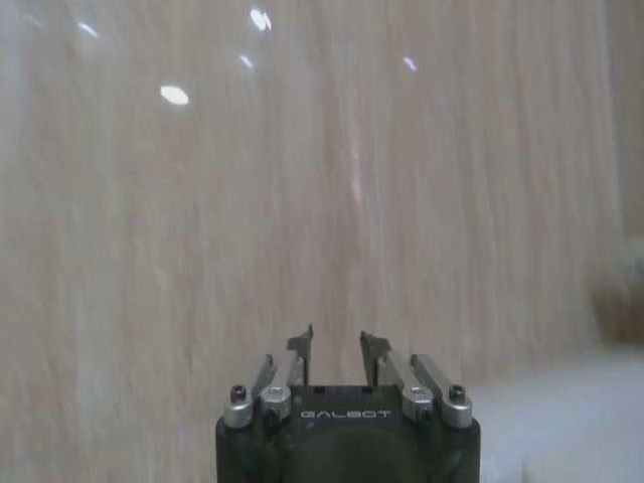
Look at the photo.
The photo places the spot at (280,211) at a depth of 41 cm.
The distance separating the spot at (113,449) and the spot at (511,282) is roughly 50 cm.
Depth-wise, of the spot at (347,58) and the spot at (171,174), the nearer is the spot at (171,174).
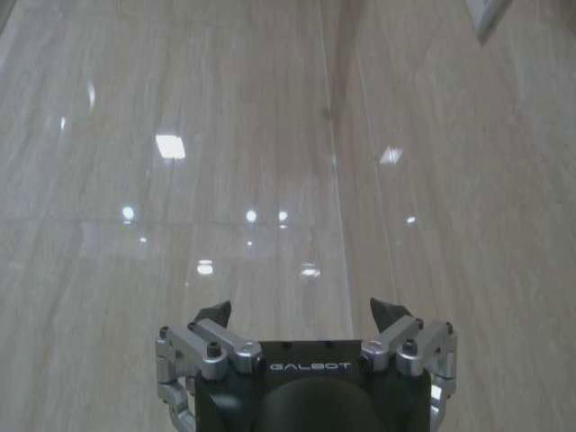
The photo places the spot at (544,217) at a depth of 24 cm.
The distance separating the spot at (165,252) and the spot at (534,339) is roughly 73 cm.
